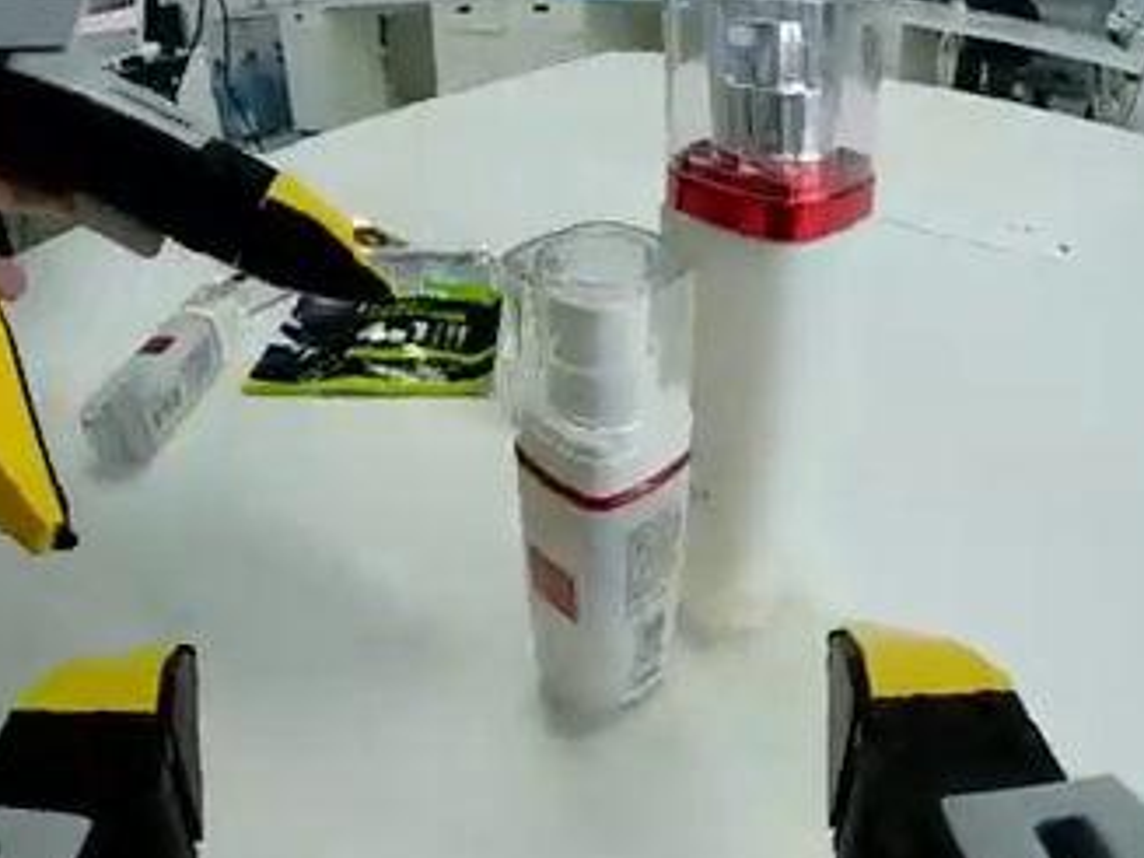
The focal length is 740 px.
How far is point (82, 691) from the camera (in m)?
0.081
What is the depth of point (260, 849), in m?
0.140
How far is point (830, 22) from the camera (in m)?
0.125
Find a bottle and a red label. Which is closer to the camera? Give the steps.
Bottle: pixel (596, 376), depth ≈ 12.7 cm
Red label: pixel (547, 576), depth ≈ 15.1 cm
Compare the depths: 12.7 < 15.1
Closer to the camera: bottle
